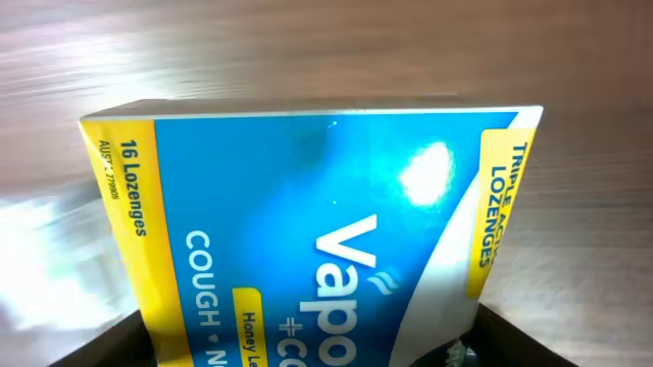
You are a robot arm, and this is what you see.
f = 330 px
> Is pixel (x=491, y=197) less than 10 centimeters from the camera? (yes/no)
yes
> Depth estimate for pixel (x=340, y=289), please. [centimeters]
Maybe 6.5 centimeters.
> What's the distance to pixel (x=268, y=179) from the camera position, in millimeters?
It's 57 millimeters away.
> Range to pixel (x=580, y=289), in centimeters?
Approximately 22.0 centimeters.
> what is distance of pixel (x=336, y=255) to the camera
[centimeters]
Approximately 6.2 centimeters.
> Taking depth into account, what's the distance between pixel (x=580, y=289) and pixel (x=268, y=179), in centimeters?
They're about 25.4 centimeters apart.
